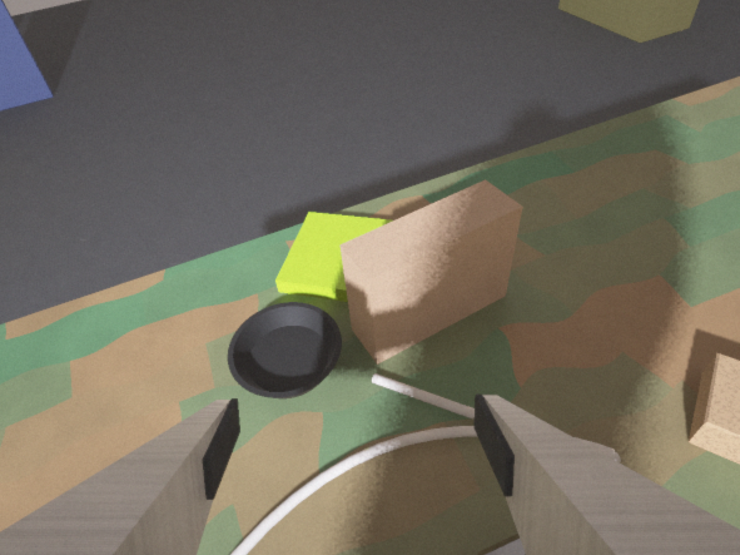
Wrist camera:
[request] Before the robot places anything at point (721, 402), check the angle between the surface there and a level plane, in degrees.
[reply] Approximately 0 degrees.
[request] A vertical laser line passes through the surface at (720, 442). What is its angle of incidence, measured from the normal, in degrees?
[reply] Approximately 90 degrees.
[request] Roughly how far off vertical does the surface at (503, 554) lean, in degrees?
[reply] Approximately 90 degrees.
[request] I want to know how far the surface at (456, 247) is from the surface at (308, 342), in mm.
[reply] Approximately 83 mm.
